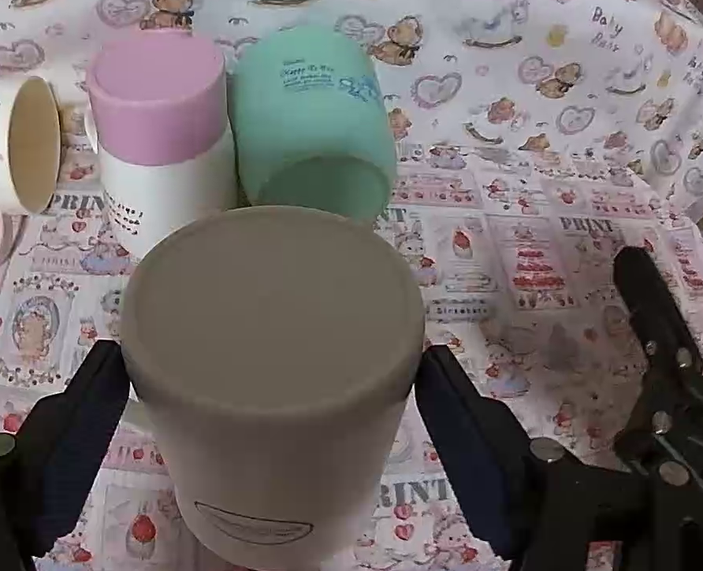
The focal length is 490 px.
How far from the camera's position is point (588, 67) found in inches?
11.39

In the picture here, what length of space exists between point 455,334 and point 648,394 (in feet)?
0.47

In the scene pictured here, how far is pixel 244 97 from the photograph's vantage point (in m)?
0.23

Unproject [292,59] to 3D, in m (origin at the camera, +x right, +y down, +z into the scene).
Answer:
(-0.028, -0.115, 0.228)

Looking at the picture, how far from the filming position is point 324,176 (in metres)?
0.23

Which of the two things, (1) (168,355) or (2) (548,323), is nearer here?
(1) (168,355)

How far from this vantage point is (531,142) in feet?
1.18

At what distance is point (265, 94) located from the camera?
226 millimetres

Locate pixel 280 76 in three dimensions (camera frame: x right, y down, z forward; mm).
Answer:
(-34, -104, 225)

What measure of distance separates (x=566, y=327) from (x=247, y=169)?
0.692 feet

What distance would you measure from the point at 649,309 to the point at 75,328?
10.10 inches

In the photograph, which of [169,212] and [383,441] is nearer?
[383,441]

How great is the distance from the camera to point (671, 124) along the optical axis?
1.158ft

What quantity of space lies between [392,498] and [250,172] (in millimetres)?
172

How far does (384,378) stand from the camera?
9.8 centimetres

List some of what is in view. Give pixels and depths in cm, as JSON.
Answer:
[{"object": "grey cup", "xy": [271, 375], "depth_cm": 9.5}, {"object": "cloth", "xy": [547, 249], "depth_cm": 31.3}, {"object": "white cup", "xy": [165, 139], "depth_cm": 18.7}, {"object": "green cup", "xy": [310, 123], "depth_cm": 21.6}]

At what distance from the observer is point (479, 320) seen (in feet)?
0.90
